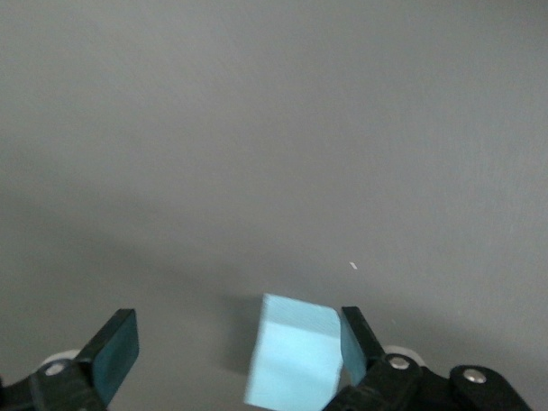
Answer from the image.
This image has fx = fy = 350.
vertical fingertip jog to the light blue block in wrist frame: 3.2in down
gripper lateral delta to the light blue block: 1.5in right
